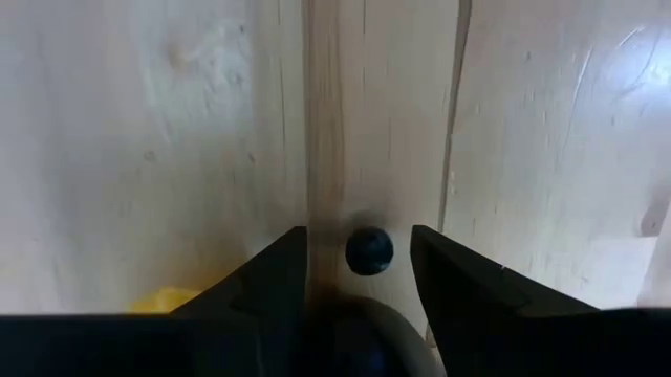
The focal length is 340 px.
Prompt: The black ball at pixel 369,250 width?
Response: 1.5cm.

